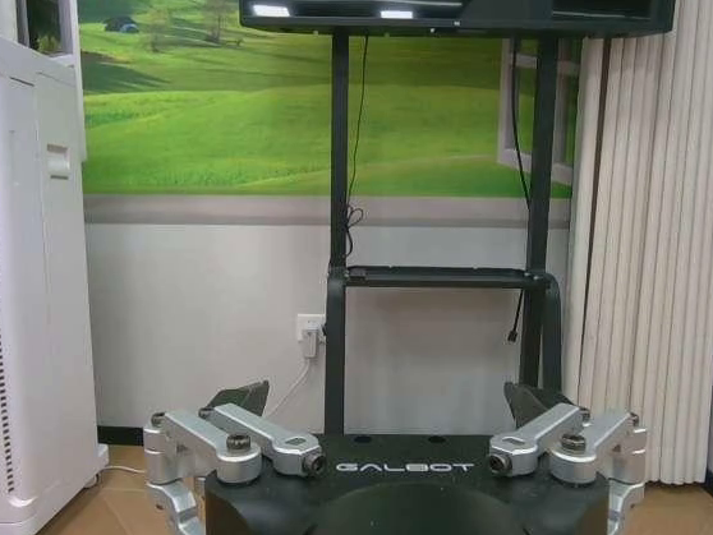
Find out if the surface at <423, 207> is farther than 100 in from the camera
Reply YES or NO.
NO.
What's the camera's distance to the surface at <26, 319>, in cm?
101.0 cm.
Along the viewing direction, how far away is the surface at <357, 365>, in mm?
1473 mm.
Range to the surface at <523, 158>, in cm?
137.4 cm.
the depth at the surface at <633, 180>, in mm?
1226 mm.
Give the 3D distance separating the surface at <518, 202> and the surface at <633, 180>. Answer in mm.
288 mm.
